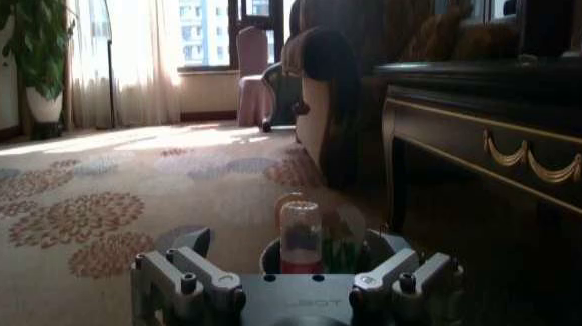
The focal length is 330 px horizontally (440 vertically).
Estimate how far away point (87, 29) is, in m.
3.927
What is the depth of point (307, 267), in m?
0.496
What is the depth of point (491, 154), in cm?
75.9
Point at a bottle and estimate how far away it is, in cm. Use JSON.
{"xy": [301, 223], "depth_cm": 50.2}
